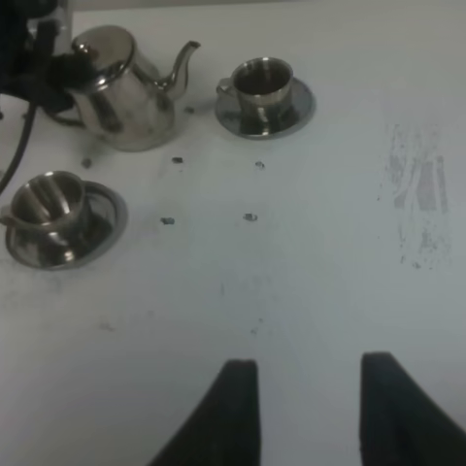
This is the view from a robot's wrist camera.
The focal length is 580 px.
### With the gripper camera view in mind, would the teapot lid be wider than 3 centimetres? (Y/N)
Y

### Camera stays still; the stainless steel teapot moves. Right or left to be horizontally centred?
Right

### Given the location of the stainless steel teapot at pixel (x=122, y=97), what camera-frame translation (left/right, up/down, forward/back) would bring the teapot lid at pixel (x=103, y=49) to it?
Right by 1.2 centimetres; down by 3.7 centimetres; forward by 1.2 centimetres

